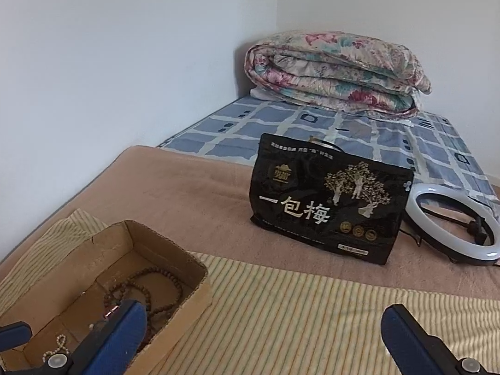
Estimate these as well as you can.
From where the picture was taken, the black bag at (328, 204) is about 41 cm away.
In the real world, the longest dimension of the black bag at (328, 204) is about 23 cm.
